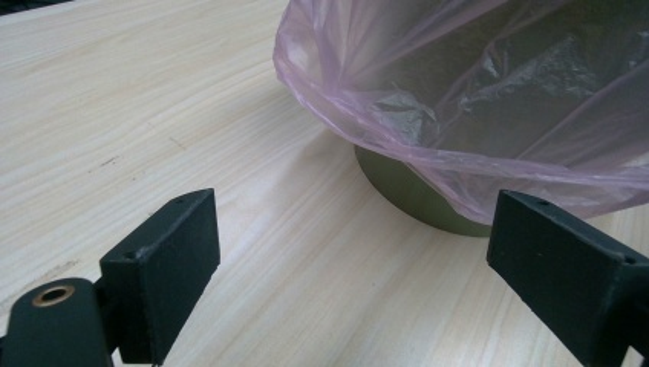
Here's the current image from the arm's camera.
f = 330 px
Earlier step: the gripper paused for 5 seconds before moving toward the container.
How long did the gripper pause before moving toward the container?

5 seconds

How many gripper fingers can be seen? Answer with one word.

Two

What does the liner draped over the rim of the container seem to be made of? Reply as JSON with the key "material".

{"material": "plastic"}

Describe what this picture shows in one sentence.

Two dark gripper fingers are open over a pale wood-grain surface, facing a green bin lined with a translucent pinkish-purple plastic bag.

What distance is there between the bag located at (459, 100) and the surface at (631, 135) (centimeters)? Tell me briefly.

Just about 6.1 cm.

